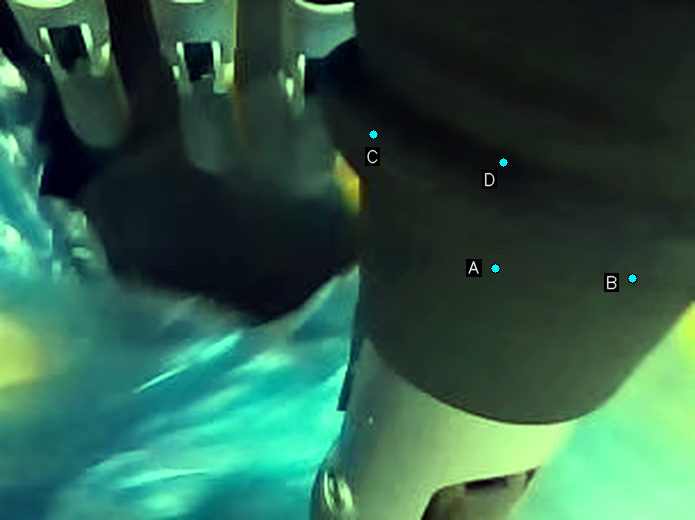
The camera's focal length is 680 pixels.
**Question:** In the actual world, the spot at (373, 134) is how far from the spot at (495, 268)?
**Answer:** 2.0 cm

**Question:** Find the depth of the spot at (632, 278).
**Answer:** 7.2 cm

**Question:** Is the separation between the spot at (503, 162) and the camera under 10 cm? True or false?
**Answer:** true

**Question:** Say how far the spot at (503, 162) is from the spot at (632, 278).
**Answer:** 2.0 cm

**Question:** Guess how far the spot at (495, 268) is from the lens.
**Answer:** 7.6 cm

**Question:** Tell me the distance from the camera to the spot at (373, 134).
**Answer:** 7.1 cm

